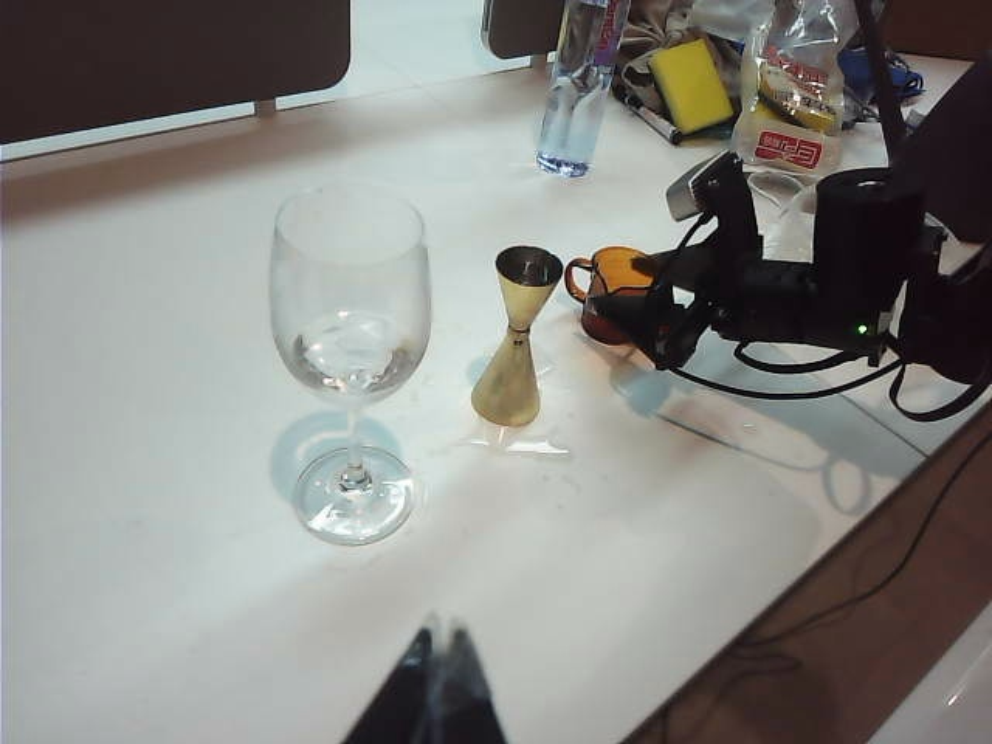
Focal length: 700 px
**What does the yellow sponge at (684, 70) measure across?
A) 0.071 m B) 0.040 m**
A

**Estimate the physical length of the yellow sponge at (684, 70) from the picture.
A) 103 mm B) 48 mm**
A

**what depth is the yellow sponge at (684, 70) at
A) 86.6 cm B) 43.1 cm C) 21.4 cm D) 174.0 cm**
A

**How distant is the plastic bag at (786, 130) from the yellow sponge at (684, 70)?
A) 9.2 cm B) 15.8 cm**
B

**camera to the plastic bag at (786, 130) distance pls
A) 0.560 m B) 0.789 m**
B

